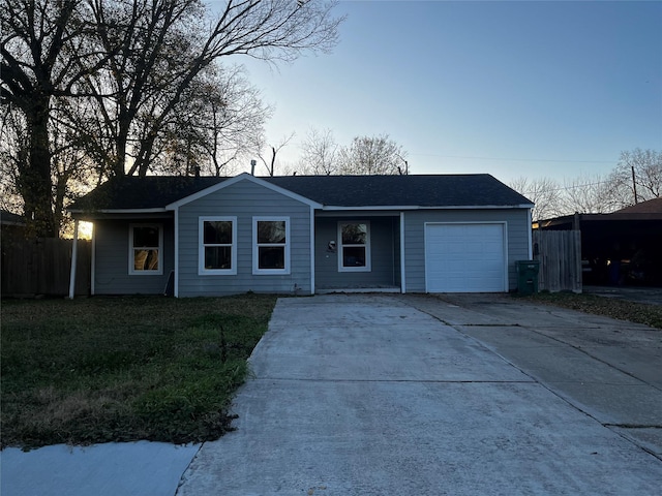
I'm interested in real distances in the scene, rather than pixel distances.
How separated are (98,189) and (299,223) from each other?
5.39 metres

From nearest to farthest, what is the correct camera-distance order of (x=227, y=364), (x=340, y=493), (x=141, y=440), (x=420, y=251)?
1. (x=340, y=493)
2. (x=141, y=440)
3. (x=227, y=364)
4. (x=420, y=251)

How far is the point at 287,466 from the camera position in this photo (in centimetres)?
335

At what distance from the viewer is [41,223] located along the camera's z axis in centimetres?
1160

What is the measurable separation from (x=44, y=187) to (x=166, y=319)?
15.4 feet

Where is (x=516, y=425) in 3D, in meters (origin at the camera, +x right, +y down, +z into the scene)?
(1.60, 1.53, 4.10)

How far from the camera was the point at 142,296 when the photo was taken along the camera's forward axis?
47.3 ft

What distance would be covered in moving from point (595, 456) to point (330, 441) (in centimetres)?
197

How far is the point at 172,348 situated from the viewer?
651 cm

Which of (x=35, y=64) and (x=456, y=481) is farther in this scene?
(x=35, y=64)

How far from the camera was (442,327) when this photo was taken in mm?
8461

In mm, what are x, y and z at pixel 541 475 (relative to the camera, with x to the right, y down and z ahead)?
(1425, 1544, 3223)

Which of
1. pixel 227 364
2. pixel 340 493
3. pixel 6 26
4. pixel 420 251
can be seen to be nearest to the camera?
pixel 340 493

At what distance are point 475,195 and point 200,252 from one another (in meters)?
8.68

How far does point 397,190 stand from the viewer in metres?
15.8

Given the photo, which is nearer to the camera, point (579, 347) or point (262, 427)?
point (262, 427)

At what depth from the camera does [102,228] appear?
49.2ft

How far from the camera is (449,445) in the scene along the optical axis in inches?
145

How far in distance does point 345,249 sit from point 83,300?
26.5 feet

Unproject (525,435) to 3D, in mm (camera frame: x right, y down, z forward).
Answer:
(1595, 1536, 3895)

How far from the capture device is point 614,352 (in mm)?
6770

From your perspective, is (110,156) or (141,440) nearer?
(141,440)

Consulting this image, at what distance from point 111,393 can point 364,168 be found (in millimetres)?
32975
